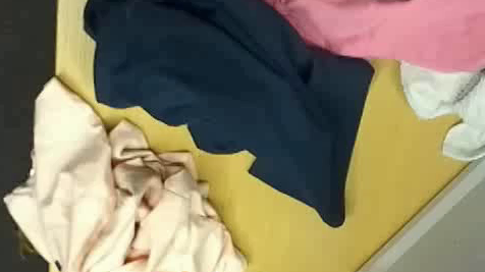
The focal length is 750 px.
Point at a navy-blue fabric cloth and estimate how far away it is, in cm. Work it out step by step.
Pixel: (204, 58)
Endpoints: (193, 137), (265, 3)
Apparent span = √((265 − 193)² + (137 − 3)²) = 152 px
Actual span ≈ 15.0 cm
Depth = focal length × actual span ÷ apparent span = 750 × 15.0 ÷ 152 = 74.0 cm
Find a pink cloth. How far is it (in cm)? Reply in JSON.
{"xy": [440, 4], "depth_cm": 67.8}
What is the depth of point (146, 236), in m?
0.784
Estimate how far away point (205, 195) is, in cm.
82.7
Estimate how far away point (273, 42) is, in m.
0.692
